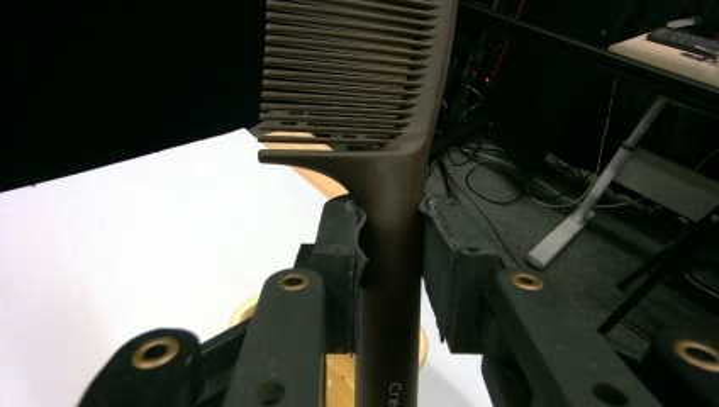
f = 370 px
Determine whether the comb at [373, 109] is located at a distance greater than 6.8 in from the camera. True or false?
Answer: false
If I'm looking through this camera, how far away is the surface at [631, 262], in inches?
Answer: ~54.7 in
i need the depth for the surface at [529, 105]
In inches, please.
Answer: ~59.7 in
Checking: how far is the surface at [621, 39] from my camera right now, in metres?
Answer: ~1.163 m
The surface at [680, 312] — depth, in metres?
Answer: ~1.239 m
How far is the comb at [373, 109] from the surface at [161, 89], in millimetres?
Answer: ~747 mm
